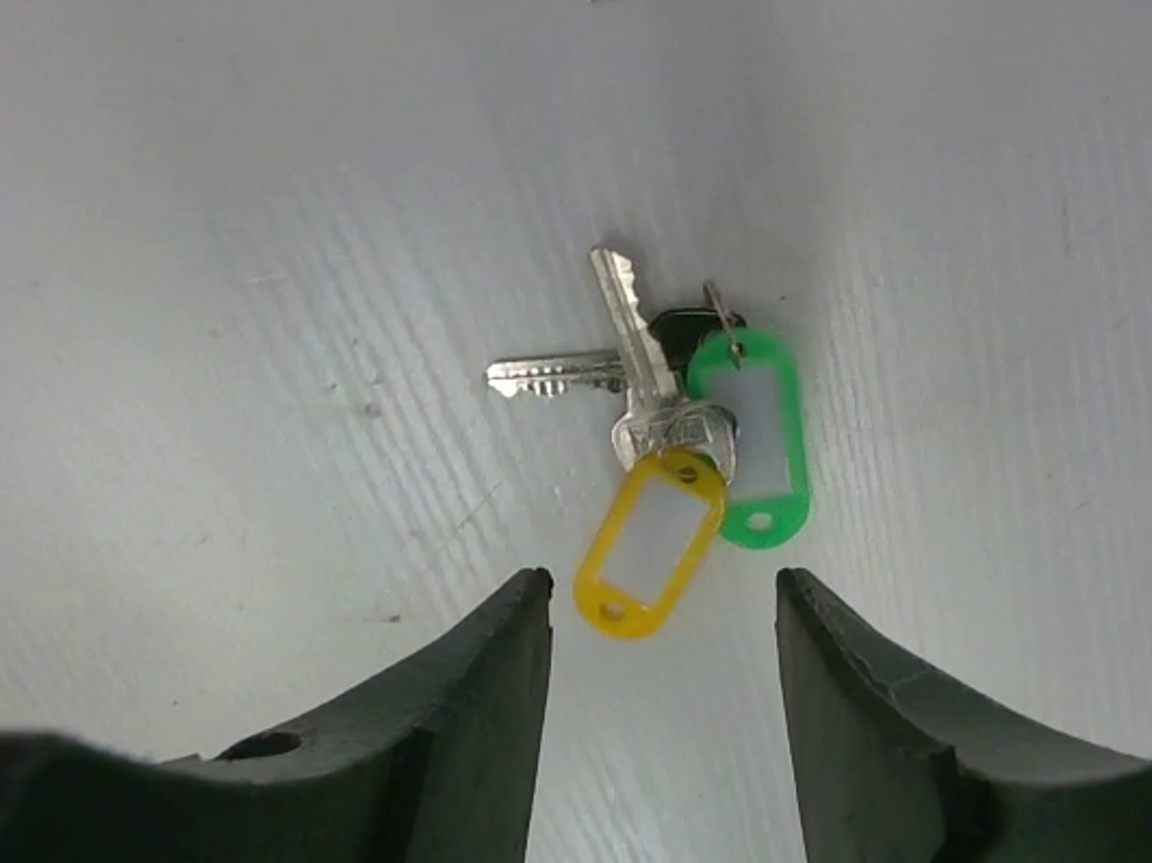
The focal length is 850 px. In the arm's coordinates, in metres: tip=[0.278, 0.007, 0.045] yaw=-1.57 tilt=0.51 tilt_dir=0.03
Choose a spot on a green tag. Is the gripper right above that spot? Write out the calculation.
Green tag: at (760, 449)
Where the gripper would land: (666, 507)
Error right in the picture ≈ 0.020 m
Error up in the picture ≈ 0.013 m
Picture right, in the arm's axes = (cos(yaw), sin(yaw)) = (cos(-1.57), sin(-1.57)) = (0.001, -1.000)
Picture up, in the arm's axes = (-sin(yaw), cos(yaw)) = (1.000, 0.001)
Move = error right * picture right + error up * picture up = 0.020 * (0.001, -1.000) + 0.013 * (1.000, 0.001) = (0.013, -0.020) m
New position = tip + move = (0.278, 0.007) + (0.013, -0.020) = (0.291, -0.013) m
Length of the move = sqrt(0.013^2 + (-0.020)^2) = 0.024 m
Lined up (within 0.02 m)? 0.024 >= 0.02, so no
